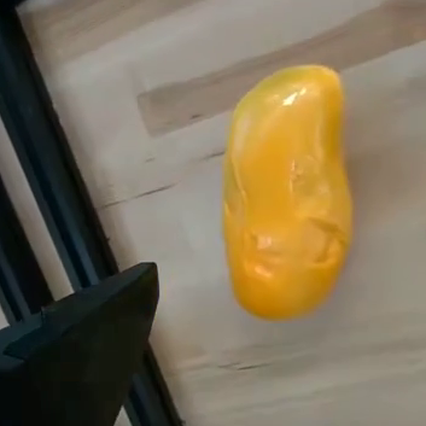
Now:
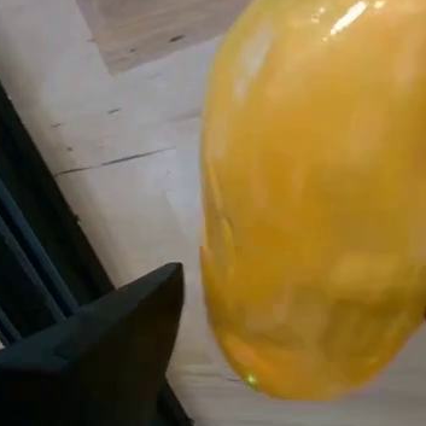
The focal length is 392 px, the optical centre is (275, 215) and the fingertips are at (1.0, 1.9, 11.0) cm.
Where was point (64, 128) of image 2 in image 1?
[111, 174]
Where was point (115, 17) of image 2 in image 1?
[159, 105]
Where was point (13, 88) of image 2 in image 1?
[81, 152]
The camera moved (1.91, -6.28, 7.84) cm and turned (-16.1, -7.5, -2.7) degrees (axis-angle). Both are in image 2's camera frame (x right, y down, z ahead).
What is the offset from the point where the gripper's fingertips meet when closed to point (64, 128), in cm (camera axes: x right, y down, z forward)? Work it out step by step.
Match in image 1: (111, 174)
Lens distortion: small
Corrected for the turn = (111, 174) rotated by (16.1, 7.5, 2.7) degrees = (164, 54)
Shift in x = 164 - 64 = 100 px
Pixels from centre = 164 - 275 = -111 px
Depth = (focal length × move right - pixels from centre × move ahead) / shift = (392 × 1.91 - (-111) × 7.84) / 100 = (748.72 - (-870.24)) / 100 = 1618.96 / 100 = 16.2 cm
Right of the camera = (x - centre x) × depth / focal length = (64 - 275) × 16.2 / 392 = -8.7 cm
Down from the camera = (y - centre y) × depth / focal length = (128 - 215) × 16.2 / 392 = -3.6 cm
From the fingertips = (right, down, depth) - fingertips = (-8.7, -3.6, 16.2) - (1.0, 1.9, 11.0) = (-9.7, -5.5, 5.2) cm
Would closing now pinch that exact spot? no
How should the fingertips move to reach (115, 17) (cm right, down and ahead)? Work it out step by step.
Match in image 1: (159, 105)
Lens distortion: small
Corrected for the turn = (159, 105) rotated by (16.1, 7.5, 2.7) degrees = (210, -27)
Shift in x = 210 - 115 = 95 px
Pixels from centre = 210 - 275 = -65 px
Depth = (focal length × move right - pixels from centre × move ahead) / shift = (392 × 1.91 - (-65) × 7.84) / 95 = (748.72 - (-509.6)) / 95 = 1258.32 / 95 = 13.2 cm
Right of the camera = (x - centre x) × depth / focal length = (115 - 275) × 13.2 / 392 = -5.4 cm
Down from the camera = (y - centre y) × depth / focal length = (17 - 215) × 13.2 / 392 = -6.7 cm
From the fingertips = (right, down, depth) - fingertips = (-5.4, -6.7, 13.2) - (1.0, 1.9, 11.0) = (-6.4, -8.6, 2.2) cm
Would closing now pinch that exact spot? no
